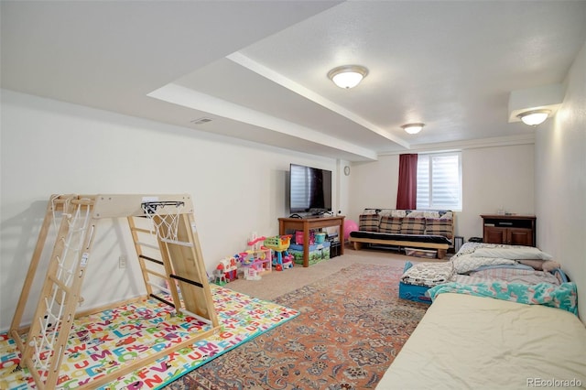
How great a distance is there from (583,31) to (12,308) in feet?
16.1

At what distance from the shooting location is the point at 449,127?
4.72 m

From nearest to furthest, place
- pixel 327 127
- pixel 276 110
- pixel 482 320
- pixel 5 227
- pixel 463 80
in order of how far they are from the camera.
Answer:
pixel 482 320 < pixel 5 227 < pixel 463 80 < pixel 276 110 < pixel 327 127

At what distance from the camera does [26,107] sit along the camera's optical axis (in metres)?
2.46

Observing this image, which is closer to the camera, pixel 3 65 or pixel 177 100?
pixel 3 65

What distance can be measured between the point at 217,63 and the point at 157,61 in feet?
1.62

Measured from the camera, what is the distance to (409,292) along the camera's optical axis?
10.2ft

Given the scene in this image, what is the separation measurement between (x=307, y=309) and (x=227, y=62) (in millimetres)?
2379

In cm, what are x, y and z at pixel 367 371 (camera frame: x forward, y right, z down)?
(188, 49, 115)

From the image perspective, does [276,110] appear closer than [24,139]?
No

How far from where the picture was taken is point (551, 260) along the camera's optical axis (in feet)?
10.2

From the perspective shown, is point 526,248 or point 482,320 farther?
point 526,248

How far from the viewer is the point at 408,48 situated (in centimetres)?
227

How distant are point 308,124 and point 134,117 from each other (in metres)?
2.25

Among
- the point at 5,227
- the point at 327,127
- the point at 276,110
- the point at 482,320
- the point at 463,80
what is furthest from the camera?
the point at 327,127

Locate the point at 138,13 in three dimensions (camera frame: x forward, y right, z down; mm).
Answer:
(1444, -776, -914)

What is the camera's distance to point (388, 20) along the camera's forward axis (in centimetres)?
191

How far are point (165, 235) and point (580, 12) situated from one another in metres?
3.55

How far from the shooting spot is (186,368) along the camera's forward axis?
1875mm

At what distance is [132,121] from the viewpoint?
3148 millimetres

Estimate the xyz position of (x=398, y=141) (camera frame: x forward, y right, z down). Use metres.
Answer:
(5.68, 2.09, -1.06)

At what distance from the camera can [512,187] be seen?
5.51 metres

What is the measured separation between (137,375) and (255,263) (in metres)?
2.27
